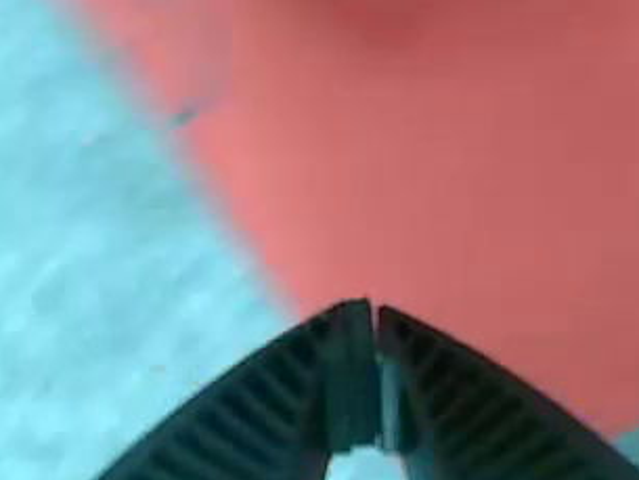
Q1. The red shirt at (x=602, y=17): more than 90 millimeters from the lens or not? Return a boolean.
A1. True

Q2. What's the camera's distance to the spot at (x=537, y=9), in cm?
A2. 17.5 centimeters from the camera.

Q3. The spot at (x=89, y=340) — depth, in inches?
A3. About 8.5 inches.

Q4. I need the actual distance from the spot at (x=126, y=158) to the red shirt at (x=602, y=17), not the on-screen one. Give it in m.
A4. About 0.099 meters apart.

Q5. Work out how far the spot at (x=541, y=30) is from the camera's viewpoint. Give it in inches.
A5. That's 7.0 inches.

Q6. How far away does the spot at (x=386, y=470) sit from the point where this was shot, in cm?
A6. That's 22.3 centimeters.

